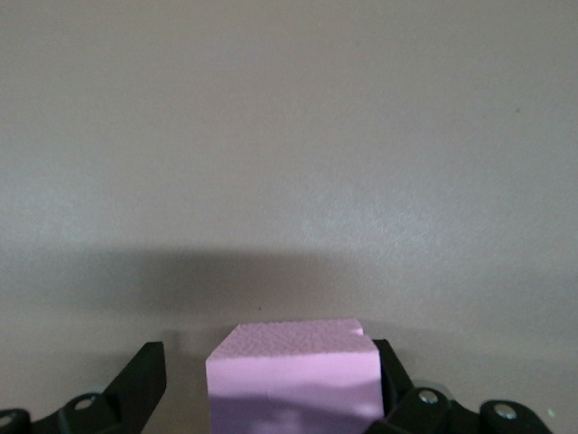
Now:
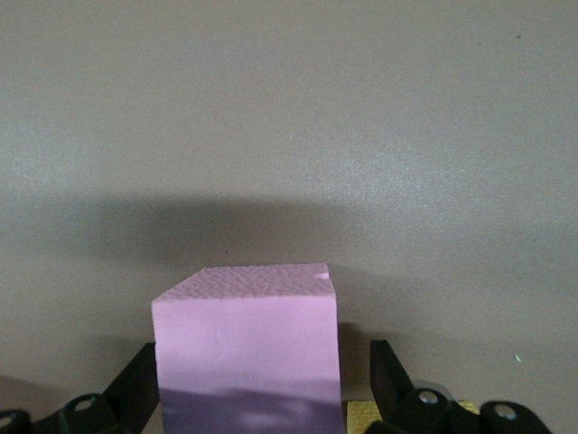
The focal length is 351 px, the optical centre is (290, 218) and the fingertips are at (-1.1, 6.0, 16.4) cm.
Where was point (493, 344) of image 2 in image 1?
[524, 396]
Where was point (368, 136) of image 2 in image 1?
[390, 198]
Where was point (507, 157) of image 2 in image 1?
[518, 215]
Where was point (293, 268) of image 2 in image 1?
[327, 324]
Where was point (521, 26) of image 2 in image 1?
[519, 101]
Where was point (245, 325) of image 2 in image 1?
[295, 382]
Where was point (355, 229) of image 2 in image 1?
[382, 284]
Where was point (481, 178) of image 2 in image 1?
[497, 235]
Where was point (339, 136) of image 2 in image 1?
[363, 198]
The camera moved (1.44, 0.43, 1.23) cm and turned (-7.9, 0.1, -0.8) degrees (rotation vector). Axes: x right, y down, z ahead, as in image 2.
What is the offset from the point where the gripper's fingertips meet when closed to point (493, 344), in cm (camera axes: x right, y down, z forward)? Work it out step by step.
Same point in image 1: (524, 396)
Lens distortion: small
Without the rotation = (524, 396) rotated by (7.9, -0.1, 0.8) degrees = (508, 342)
Disparity in x = 508 - 493 = 15 px
Pixels from centre = 508 - 290 = 218 px
Depth = (focal length · move right - pixels from centre · move ahead) / disparity = (351 · 1.44 - 218 · 1.23) / 15 = (505.44 - 268.14) / 15 = 237.3 / 15 = 15.8 cm
Right of the camera = (x - centre x) · depth / focal length = (493 - 290) · 15.8 / 351 = 9.1 cm
Down from the camera = (y - centre y) · depth / focal length = (344 - 218) · 15.8 / 351 = 5.7 cm
From the fingertips = (right, down, depth) - fingertips = (9.1, 5.7, 15.8) - (-1.1, 6.0, 16.4) = (10.2, -0.3, -0.6) cm
Between the fingers? no
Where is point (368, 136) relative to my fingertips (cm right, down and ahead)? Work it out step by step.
Same point in image 1: (390, 198)
Lens distortion: small
Without the rotation = (390, 198) rotated by (7.9, -0.1, 0.8) degrees = (392, 150)
Disparity in x = 392 - 368 = 24 px
Pixels from centre = 392 - 290 = 102 px
Depth = (focal length · move right - pixels from centre · move ahead) / disparity = (351 · 1.44 - 102 · 1.23) / 24 = (505.44 - 125.46) / 24 = 379.98 / 24 = 15.8 cm
Right of the camera = (x - centre x) · depth / focal length = (368 - 290) · 15.8 / 351 = 3.5 cm
Down from the camera = (y - centre y) · depth / focal length = (136 - 218) · 15.8 / 351 = -3.7 cm
From the fingertips = (right, down, depth) - fingertips = (3.5, -3.7, 15.8) - (-1.1, 6.0, 16.4) = (4.6, -9.7, -0.6) cm
Between the fingers? no
